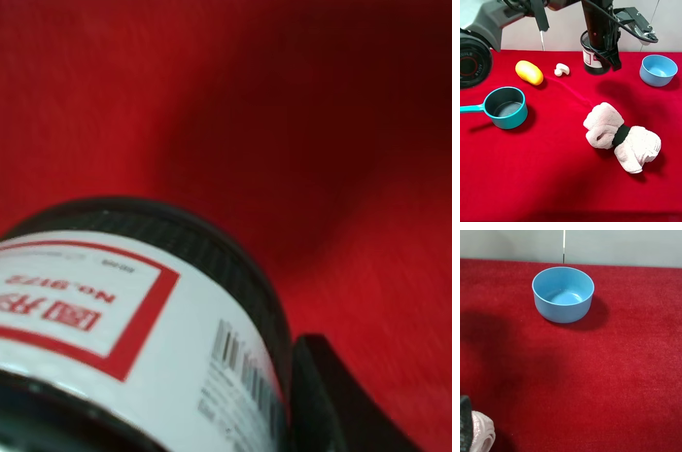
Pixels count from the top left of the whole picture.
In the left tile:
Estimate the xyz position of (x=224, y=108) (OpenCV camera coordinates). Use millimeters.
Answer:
(0, -44, 234)

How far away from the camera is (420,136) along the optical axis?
226 mm

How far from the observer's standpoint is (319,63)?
0.227 metres

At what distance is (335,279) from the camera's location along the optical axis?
9.32 inches

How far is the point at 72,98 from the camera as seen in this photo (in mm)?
242

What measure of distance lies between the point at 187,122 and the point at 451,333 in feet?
0.415

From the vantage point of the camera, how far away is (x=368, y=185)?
23.0 centimetres

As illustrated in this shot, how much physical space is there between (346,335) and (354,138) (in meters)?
0.075

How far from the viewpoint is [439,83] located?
222 millimetres

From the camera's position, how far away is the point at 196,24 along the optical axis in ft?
0.759

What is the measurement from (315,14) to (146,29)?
2.46 inches

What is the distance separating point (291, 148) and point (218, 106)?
0.031 m

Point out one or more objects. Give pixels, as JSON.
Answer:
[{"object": "pen cup", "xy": [120, 315]}]

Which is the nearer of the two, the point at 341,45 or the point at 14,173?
the point at 341,45

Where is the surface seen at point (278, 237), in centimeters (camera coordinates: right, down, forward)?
(2.0, 0.4, 23.8)

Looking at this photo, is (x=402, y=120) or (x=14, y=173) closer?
(x=402, y=120)

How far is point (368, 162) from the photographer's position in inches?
9.03
